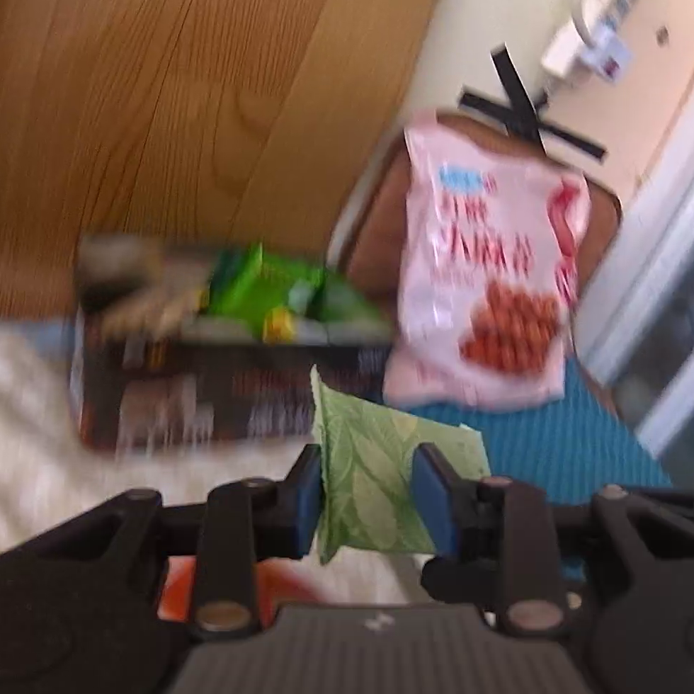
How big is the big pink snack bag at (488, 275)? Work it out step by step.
True span ≈ 21.4 cm
Edges: (478, 407), (499, 155)
Apparent span = √((499 - 478)² + (407 - 155)²) = 253 px
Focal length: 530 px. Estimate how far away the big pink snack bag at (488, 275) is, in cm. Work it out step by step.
Depth = focal length × true span / apparent span = 530 × 21.4 / 253 = 44.8 cm
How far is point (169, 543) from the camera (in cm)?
8.9
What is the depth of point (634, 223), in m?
0.63
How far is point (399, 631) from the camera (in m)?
0.06
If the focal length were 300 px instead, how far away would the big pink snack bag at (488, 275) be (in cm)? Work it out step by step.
Depth = focal length × true span / apparent span = 300 × 21.4 / 253 = 25.4 cm
